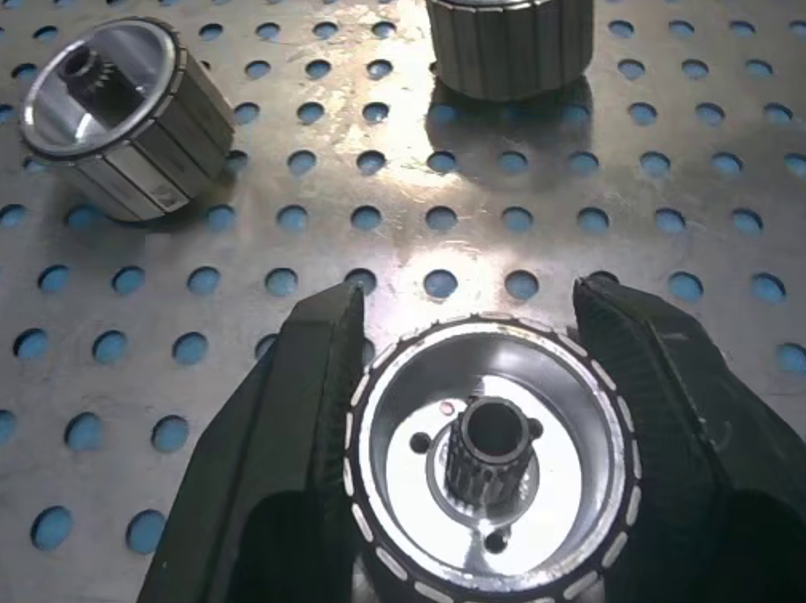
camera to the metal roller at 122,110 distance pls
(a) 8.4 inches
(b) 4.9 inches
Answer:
(b)
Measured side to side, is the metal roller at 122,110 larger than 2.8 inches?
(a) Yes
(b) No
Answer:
(b)
